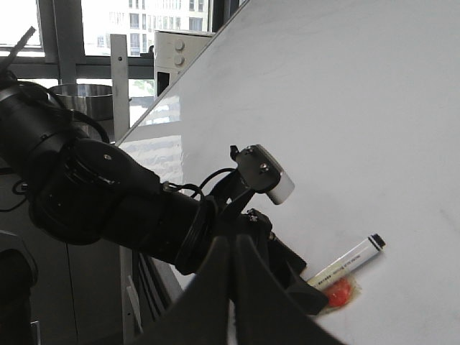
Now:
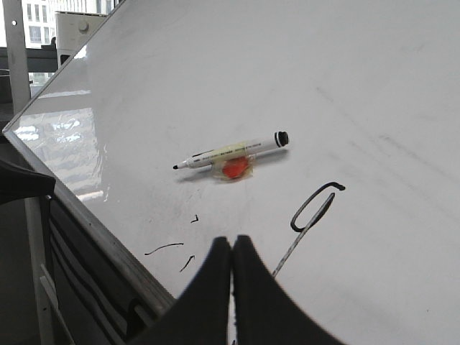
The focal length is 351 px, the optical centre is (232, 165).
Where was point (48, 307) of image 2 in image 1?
[131, 312]
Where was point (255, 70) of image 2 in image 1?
[362, 162]
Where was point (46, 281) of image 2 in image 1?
[131, 290]
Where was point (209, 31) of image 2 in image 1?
[309, 94]
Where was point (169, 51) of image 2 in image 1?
[264, 107]
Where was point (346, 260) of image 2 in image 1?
out of view
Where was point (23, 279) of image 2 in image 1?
[112, 284]
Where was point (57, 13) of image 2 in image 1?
[156, 32]
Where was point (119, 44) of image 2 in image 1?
[214, 84]
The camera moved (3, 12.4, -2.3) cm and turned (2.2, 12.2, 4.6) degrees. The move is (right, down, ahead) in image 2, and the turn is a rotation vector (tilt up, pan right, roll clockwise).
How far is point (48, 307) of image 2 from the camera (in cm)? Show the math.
Same point in image 1: (131, 312)
Lens distortion: small
Corrected for the turn = (131, 312) rotated by (-2.2, -12.2, -4.6) degrees = (55, 354)
Parallax in y = 354 - 307 = 47 px
Pixels from centre = 354 - 165 = 189 px
Depth = (focal length * move down - pixels from centre * move ahead) / parallax = (351 * 12.4 - 189 * (-2.3)) / 47 = (4352.4 - (-434.7)) / 47 = 4787.1 / 47 = 101.9 cm
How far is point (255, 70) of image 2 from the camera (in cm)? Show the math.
Same point in image 1: (362, 162)
Lens distortion: small
Corrected for the turn = (362, 162) rotated by (-2.2, -12.2, -4.6) degrees = (282, 168)
Parallax in y = 168 - 70 = 98 px
Pixels from centre = 168 - 165 = 3 px
Depth = (focal length * move down - pixels from centre * move ahead) / parallax = (351 * 12.4 - 3 * (-2.3)) / 98 = (4352.4 - (-6.9)) / 98 = 4359.3 / 98 = 44.5 cm
